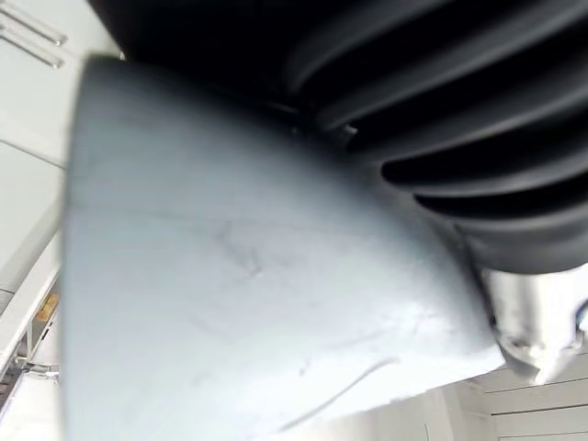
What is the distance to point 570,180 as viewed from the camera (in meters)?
0.061

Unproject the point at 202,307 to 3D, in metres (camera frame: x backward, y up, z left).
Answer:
(-0.055, -0.016, 0.020)

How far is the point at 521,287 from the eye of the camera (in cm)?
8.2

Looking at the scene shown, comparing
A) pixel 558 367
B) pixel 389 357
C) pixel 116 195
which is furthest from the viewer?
pixel 558 367

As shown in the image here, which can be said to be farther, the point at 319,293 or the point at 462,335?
the point at 462,335

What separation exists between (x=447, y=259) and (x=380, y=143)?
4.9 cm

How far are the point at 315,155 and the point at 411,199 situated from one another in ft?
0.116

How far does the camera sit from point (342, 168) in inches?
2.79

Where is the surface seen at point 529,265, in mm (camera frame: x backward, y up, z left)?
(-78, -11, -64)

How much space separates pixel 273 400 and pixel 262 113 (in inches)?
2.52

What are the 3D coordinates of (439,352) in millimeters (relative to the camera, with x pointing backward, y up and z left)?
(-82, -37, -41)

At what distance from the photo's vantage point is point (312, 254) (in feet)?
0.216

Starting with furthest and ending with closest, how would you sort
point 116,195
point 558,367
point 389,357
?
point 558,367 → point 389,357 → point 116,195

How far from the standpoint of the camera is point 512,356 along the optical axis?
0.333ft

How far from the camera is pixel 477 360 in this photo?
0.097 m

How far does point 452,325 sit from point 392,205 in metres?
0.042

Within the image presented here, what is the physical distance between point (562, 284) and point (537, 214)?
0.031m

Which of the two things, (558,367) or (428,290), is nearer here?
(428,290)

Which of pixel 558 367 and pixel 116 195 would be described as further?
pixel 558 367

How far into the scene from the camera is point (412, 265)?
3.15 inches

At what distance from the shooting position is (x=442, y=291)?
85 mm

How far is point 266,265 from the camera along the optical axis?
6.1 cm
